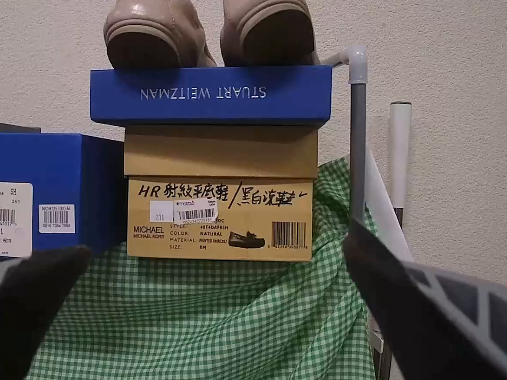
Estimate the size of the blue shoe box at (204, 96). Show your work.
Actual size ~ 16.6 cm
Edges: (90, 96), (331, 96)
Apparent size = 331 - 90 = 241 px
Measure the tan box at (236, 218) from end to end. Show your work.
Actual size ~ 13.9 cm
Edges: (127, 217), (312, 220)
Apparent size = sqrt((312 - 127)**2 + (220 - 217)**2) = 185 px
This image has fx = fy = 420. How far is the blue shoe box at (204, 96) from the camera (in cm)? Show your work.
Distance from the camera = focal length * actual size / apparent size = 420 * 16.6 / 241 = 28.9 cm
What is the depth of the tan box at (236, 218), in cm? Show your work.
Distance from the camera = focal length * actual size / apparent size = 420 * 13.9 / 185 = 31.6 cm
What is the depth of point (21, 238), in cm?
27.6
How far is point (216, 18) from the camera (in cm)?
64.3
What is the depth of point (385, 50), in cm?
63.8
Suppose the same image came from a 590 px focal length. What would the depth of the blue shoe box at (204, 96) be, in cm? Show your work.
Distance from the camera = focal length * actual size / apparent size = 590 * 16.6 / 241 = 40.6 cm
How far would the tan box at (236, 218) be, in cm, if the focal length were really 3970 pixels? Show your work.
Distance from the camera = focal length * actual size / apparent size = 3970 * 13.9 / 185 = 298.3 cm
